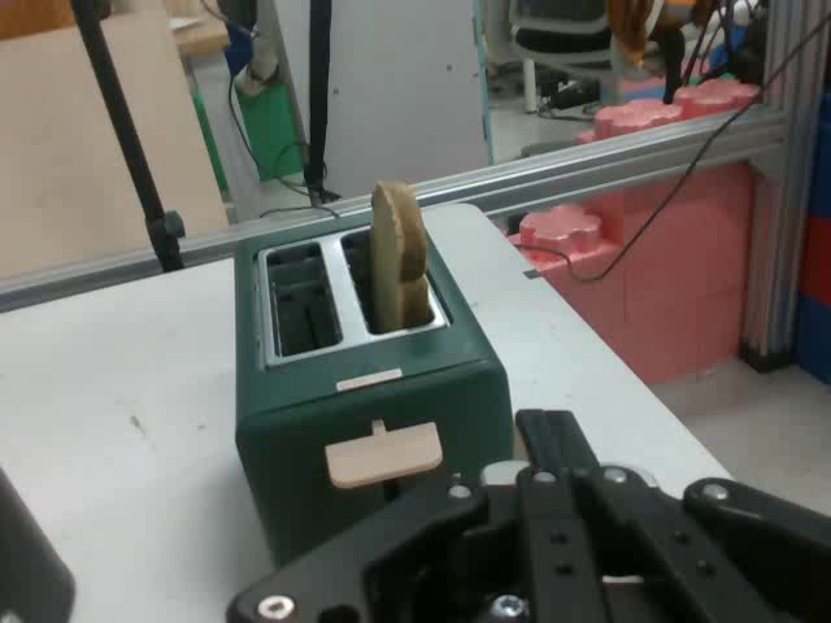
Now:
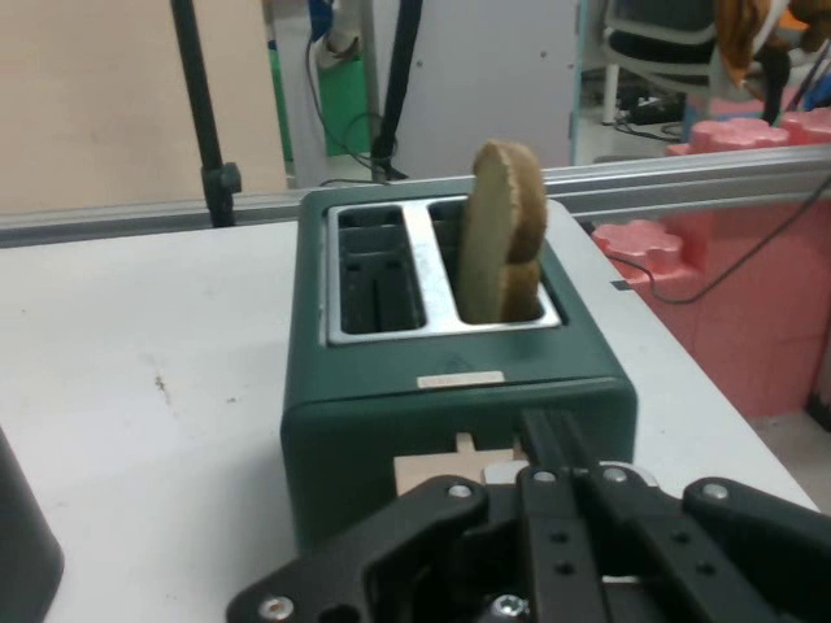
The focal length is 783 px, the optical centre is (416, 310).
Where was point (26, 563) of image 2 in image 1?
[45, 586]
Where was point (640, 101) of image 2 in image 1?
[560, 86]
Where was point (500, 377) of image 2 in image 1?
[399, 373]
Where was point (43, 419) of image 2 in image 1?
[36, 468]
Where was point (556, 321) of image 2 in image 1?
[444, 322]
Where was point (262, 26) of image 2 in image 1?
[184, 78]
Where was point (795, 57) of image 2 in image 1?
[688, 32]
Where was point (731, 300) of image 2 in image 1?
[654, 267]
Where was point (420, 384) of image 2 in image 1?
[338, 388]
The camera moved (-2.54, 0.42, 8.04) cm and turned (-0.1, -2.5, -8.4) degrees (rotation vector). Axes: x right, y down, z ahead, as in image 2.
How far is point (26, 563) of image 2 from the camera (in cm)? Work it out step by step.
Same point in image 1: (45, 586)
Lens distortion: small
With the camera's turn undone = (45, 586) rotated by (0.1, 2.5, 8.4) degrees = (51, 525)
Disparity in y = 525 − 563 = -38 px
Pixels from centre = 525 − 310 = 215 px
Depth = (focal length × move down − pixels from centre × move ahead) / disparity = (783 × 0.42 − 215 × 8.04) / (-38) = (328.86 − 1728.6) / (-38) = -1399.74 / (-38) = 36.8 cm
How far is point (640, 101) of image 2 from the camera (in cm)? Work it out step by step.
Same point in image 1: (560, 86)
Lens distortion: small
With the camera's turn undone = (560, 86) rotated by (0.1, 2.5, 8.4) degrees = (627, 108)
Disparity in x = 627 − 640 = -13 px
Pixels from centre = 627 − 416 = 211 px
Depth = (focal length × move right − pixels from centre × move ahead) / disparity = (783 × (-2.54) − 211 × 8.04) / (-13) = (-1988.82 − 1696.44) / (-13) = -3685.26 / (-13) = 283.5 cm
